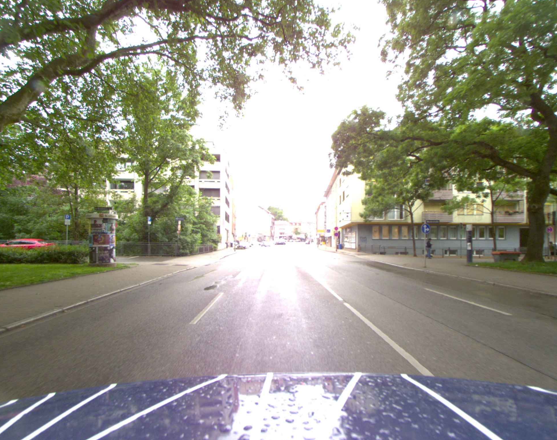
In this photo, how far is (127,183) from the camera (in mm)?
41645

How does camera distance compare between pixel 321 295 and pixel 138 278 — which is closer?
pixel 321 295

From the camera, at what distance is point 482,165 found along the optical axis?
19.1 metres

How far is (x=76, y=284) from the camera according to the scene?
9136 mm

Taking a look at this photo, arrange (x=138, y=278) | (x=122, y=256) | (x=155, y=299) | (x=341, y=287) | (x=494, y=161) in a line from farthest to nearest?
(x=122, y=256), (x=494, y=161), (x=138, y=278), (x=341, y=287), (x=155, y=299)

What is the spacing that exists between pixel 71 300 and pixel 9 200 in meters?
25.6

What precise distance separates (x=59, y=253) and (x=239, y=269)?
11.2m

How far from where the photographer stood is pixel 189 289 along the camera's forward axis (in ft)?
29.3

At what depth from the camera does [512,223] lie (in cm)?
3460

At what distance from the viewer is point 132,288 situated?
8.80 m

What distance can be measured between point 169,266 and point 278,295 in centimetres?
1111

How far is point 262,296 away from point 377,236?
98.4ft

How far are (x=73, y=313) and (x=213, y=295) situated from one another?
350 cm

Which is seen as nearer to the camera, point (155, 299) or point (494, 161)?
point (155, 299)

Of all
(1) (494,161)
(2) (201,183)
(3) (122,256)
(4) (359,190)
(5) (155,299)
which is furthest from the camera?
(2) (201,183)

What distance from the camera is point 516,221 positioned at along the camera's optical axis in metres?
33.8

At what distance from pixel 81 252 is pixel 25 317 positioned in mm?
12209

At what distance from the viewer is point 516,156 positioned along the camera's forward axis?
62.7ft

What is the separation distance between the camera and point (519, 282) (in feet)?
34.1

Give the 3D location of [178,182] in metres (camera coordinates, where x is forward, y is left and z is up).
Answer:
(25.03, 9.57, 3.48)

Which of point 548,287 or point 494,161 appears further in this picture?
point 494,161

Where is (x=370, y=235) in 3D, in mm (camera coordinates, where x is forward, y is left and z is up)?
(34278, -11941, -2103)

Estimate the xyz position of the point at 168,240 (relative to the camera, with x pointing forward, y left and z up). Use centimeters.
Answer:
(2323, 1000, -187)
